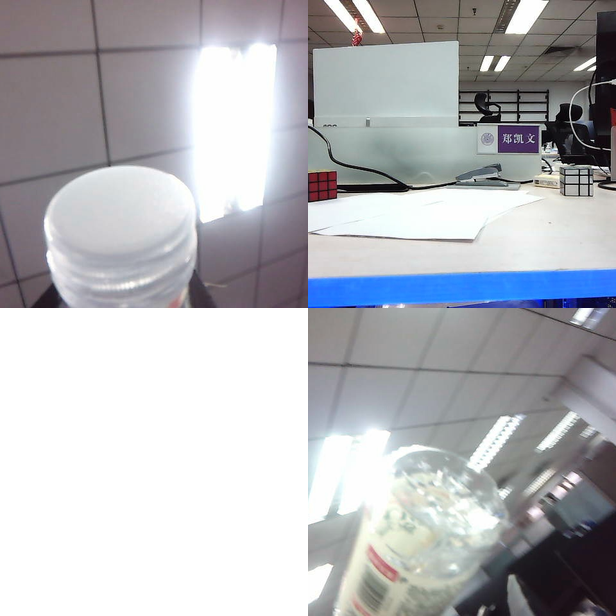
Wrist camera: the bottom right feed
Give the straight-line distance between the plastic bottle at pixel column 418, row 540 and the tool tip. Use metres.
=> I'd put it at 0.034 metres.
